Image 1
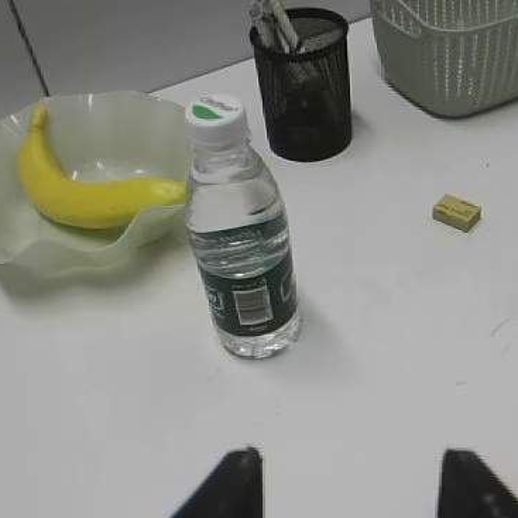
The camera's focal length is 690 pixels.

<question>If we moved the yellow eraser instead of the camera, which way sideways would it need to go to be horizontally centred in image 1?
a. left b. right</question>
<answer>a. left</answer>
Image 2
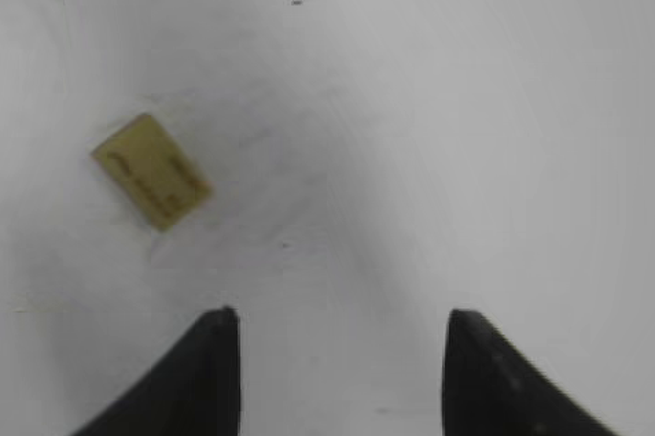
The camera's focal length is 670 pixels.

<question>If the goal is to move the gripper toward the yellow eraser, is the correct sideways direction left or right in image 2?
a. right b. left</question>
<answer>b. left</answer>
